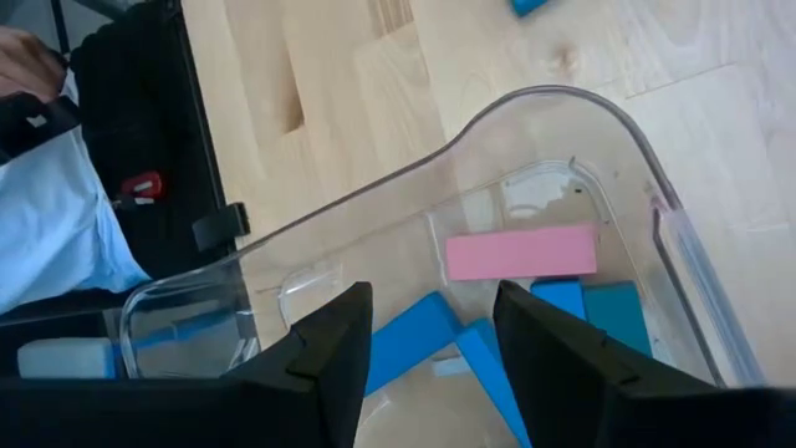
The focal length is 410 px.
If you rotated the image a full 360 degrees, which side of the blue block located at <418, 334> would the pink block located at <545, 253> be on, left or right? Right.
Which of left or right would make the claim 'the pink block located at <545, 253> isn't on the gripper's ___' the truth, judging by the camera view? Left.
